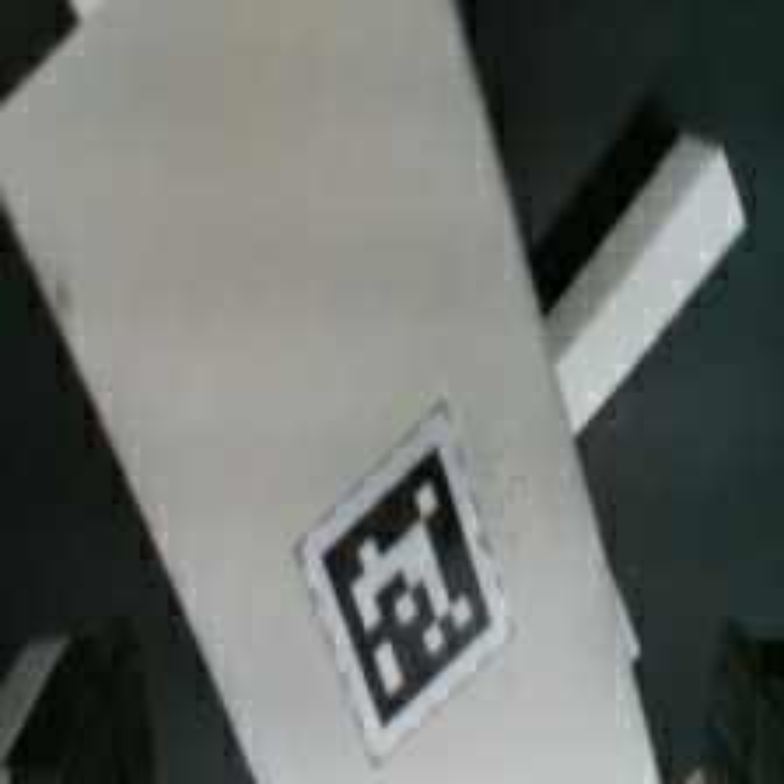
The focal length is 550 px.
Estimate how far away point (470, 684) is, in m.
0.09
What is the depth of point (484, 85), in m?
0.24
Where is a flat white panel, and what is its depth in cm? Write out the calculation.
Pixel: (246, 316)
Edge pixels: (119, 464), (544, 345)
Apparent size = sqrt((544 - 119)**2 + (464 - 345)**2) = 441 px
Physical size ~ 6.3 cm
Distance = focal length * physical size / apparent size = 550 * 6.3 / 441 = 7.9 cm
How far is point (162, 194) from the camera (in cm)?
7.5
